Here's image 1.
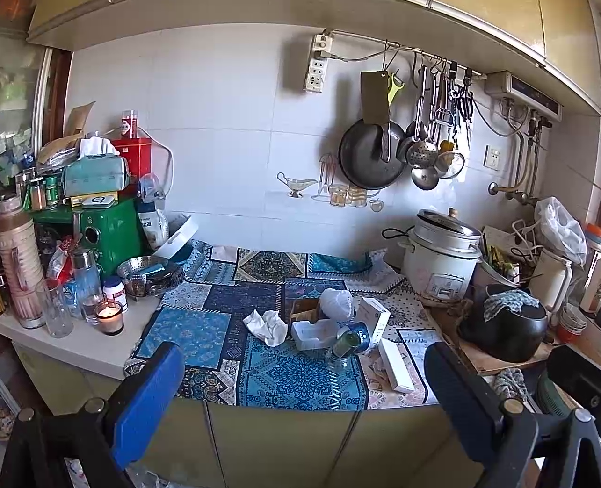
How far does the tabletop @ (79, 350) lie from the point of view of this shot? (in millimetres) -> Its depth is about 464 millimeters.
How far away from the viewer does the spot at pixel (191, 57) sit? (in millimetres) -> Approximately 742 millimeters.
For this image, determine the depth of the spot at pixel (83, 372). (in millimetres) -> It's roughly 482 millimeters from the lens.
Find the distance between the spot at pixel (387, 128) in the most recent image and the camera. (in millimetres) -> Roughly 762 millimeters from the viewpoint.
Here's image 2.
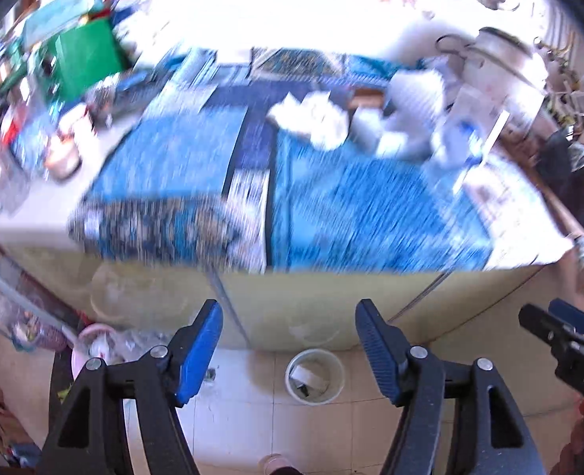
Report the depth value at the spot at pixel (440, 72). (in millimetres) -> 404 millimeters from the camera.
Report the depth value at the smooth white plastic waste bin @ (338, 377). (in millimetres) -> Estimated at 657 millimeters.
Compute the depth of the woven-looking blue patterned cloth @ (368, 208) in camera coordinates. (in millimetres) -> I'd say 216 millimeters.
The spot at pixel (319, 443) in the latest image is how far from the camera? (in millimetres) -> It's about 612 millimeters away.
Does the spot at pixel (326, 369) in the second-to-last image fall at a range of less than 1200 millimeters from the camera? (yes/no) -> yes
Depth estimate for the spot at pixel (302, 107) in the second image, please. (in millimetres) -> Close to 306 millimeters.
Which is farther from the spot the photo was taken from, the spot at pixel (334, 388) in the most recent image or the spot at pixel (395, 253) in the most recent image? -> The spot at pixel (334, 388) in the most recent image.
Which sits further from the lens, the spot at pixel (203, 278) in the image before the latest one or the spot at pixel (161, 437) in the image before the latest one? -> The spot at pixel (203, 278) in the image before the latest one is the farther one.
